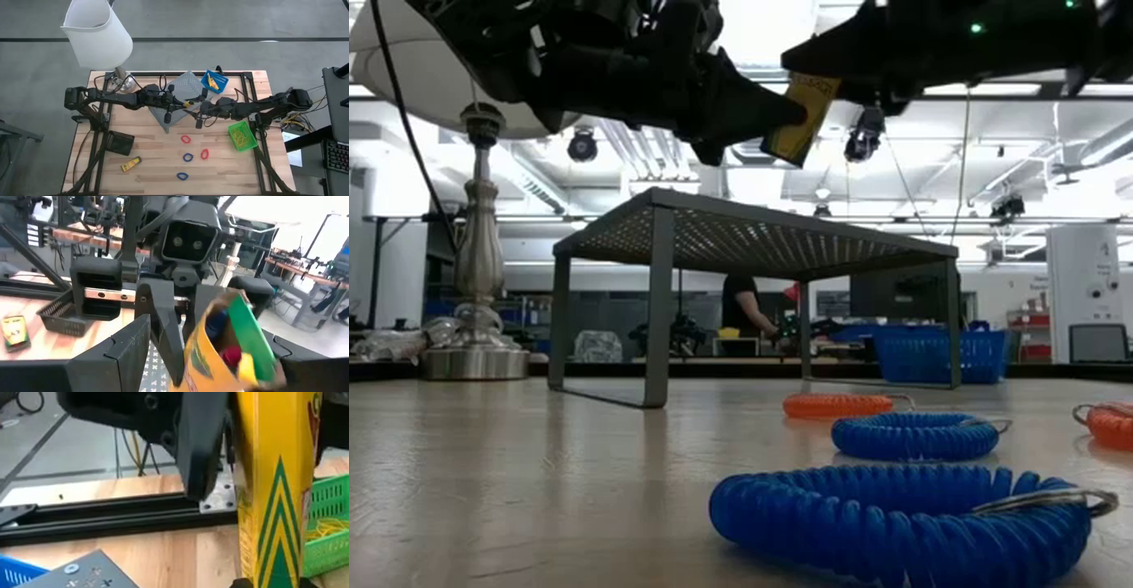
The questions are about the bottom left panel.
Find the distance between the yellow crayon box located at (274, 442) and the camera. In metres, please. Digits only.

0.083

Find the distance between pixel (107, 541) and the camera. In metres, please. Digits only.

0.557

Find the distance between pixel (280, 397) and the camera. In metres, please. Digits only.

0.083

